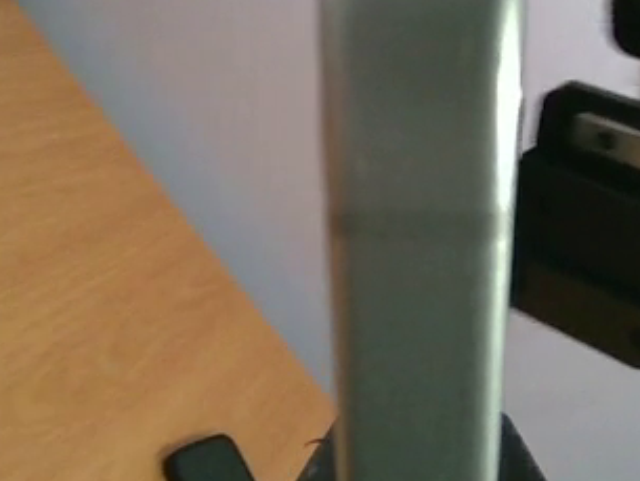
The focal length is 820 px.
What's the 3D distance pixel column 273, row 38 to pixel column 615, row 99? They're about 611 mm apart.
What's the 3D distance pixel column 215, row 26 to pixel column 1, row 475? They're about 459 mm apart.
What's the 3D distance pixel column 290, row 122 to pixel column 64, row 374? They're about 334 mm apart.
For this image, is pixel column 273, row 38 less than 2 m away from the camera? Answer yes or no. Yes
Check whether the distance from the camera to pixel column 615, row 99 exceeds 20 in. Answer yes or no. No
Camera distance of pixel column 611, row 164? Looks like 212 mm.
